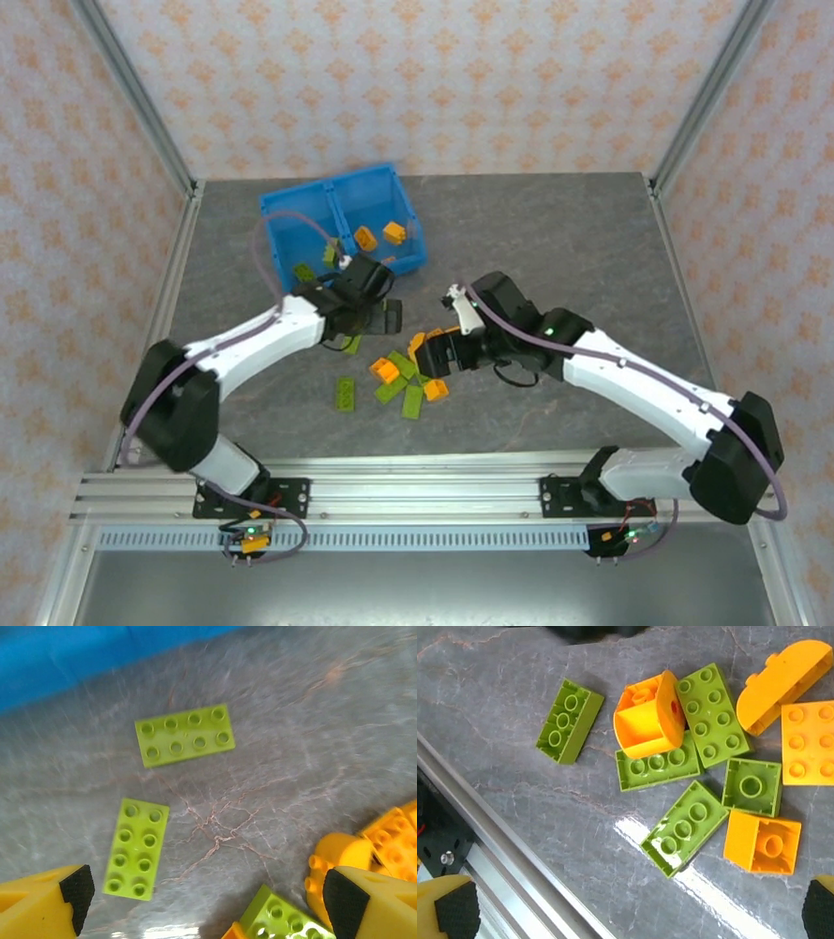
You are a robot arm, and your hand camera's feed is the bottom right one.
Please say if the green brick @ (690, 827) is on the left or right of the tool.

right

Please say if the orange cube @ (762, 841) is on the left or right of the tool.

right

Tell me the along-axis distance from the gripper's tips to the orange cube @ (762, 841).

approx. 0.101 meters

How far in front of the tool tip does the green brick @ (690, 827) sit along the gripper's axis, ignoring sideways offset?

approx. 0.131 meters

